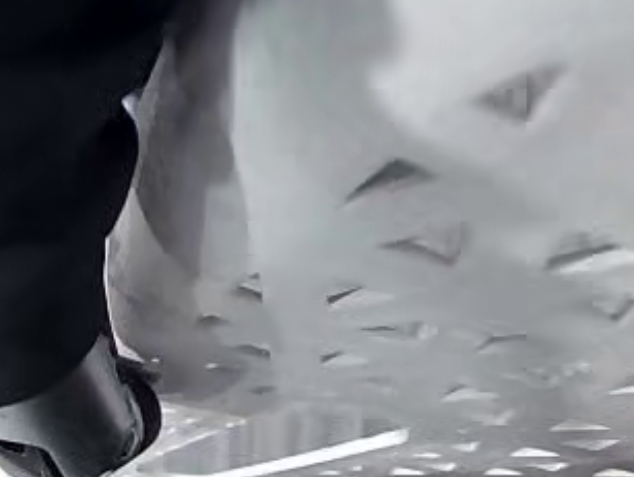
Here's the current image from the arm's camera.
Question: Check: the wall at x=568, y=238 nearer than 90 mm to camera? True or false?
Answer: true

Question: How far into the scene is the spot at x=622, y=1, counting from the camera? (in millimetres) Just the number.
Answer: 48

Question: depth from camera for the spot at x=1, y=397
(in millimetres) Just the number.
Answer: 61

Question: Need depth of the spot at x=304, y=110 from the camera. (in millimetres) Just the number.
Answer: 55

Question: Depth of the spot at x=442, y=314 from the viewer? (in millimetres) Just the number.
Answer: 77

